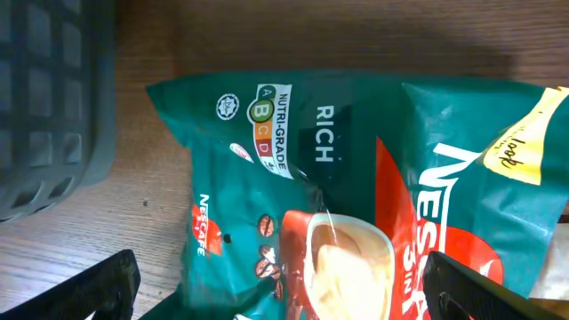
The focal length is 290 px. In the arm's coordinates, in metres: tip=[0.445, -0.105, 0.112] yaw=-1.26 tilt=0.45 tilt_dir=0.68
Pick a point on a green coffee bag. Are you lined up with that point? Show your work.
Green coffee bag: at (356, 223)
Going straight down, the gripper lands at: (297, 232)
Gap right in the picture ≈ 0.025 m
Gap up in the picture ≈ 0.010 m
Picture right, in the arm's axes = (cos(yaw), sin(yaw)) = (cos(-1.26), sin(-1.26)) = (0.306, -0.952)
Picture up, in the arm's axes = (-sin(yaw), cos(yaw)) = (0.952, 0.306)
Move = gap right × picture right + gap up × picture up = 0.025 × (0.306, -0.952) + 0.010 × (0.952, 0.306) = (0.017, -0.021) m
Target = tip + move = (0.445, -0.105) + (0.017, -0.021) = (0.462, -0.126) m
Length of the move = √(0.017² + (-0.021)²) = 0.027 m
Lined up (within 0.02 m)? 0.027 ≥ 0.02, so no
